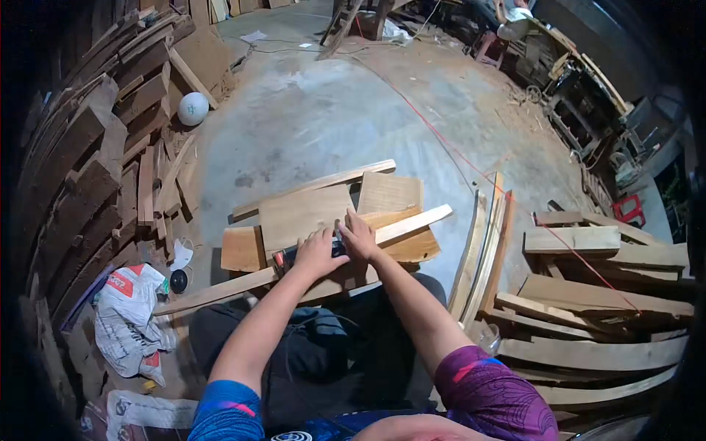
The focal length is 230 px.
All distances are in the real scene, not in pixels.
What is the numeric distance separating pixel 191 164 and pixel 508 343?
153.6cm

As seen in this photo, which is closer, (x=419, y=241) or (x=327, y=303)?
(x=327, y=303)

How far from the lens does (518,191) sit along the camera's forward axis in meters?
1.02

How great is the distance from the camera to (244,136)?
3.027ft

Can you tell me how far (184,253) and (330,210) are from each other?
588 mm

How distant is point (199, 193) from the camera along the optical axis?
75.0 cm

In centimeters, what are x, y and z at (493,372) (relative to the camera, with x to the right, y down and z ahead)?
(17.1, 19.0, 20.6)

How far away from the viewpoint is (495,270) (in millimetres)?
797

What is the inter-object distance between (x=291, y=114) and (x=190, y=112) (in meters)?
0.55

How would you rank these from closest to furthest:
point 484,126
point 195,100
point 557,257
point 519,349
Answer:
point 519,349 → point 557,257 → point 195,100 → point 484,126

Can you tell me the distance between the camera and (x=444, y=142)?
1.05 meters

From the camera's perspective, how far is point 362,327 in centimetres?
49.8

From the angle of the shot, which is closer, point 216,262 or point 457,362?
point 457,362

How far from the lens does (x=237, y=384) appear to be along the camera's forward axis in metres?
0.23

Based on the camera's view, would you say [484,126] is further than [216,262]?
Yes

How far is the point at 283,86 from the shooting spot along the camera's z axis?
1102mm

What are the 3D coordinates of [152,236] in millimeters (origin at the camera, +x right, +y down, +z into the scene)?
(-821, 47, 617)

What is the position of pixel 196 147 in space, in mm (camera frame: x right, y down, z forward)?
(-793, -371, 846)

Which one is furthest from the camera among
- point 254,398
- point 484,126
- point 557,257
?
point 484,126

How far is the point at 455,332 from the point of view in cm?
32.3

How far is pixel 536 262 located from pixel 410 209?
2.376ft

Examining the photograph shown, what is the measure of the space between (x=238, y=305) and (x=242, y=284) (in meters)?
0.18

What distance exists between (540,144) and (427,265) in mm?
1548
